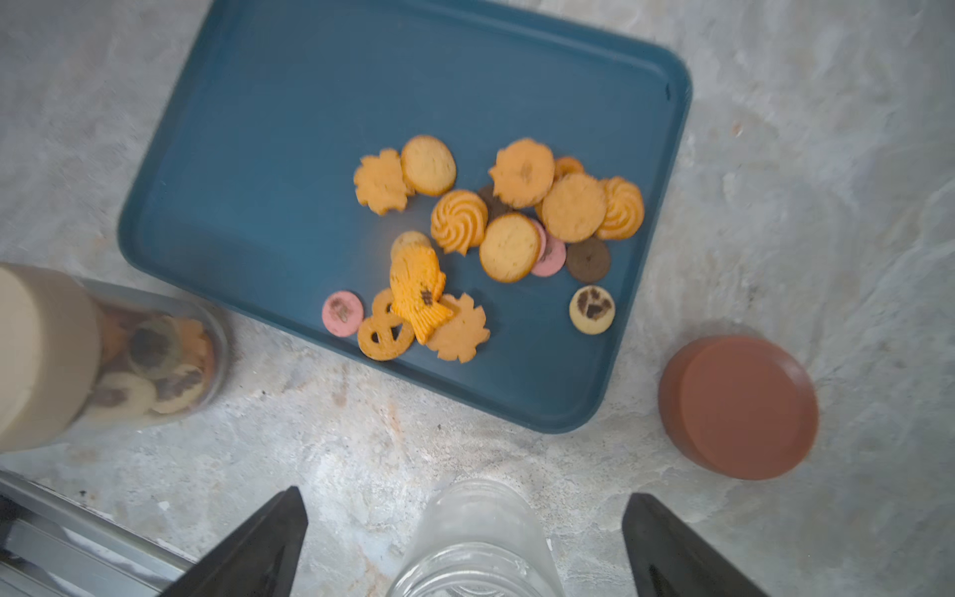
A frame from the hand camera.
If the brown lid at (739, 409) and the cookies at (516, 222) were each laid flat in a case, which would need the shorter case, the cookies at (516, 222) or the brown lid at (739, 409)? -> the cookies
If the picture were flipped upside down, would the brown lid at (739, 409) be above the cookies at (516, 222)? -> yes
Tapping the brown lid at (739, 409) on its right side as the camera sees it: will that move the brown lid at (739, 409) away from the cookies at (516, 222)? -> no
If this photo were turned upside down, would the cookies at (516, 222) show up to the right or left of the brown lid at (739, 409)? -> right
If I poke the blue tray at (248, 154) on its right side, will it slide toward the centre of the photo? -> no
Suppose the wrist-camera picture is spun 180 degrees. Of the brown lid at (739, 409) or the cookies at (516, 222), which ends up closer to the image's bottom? -> the cookies
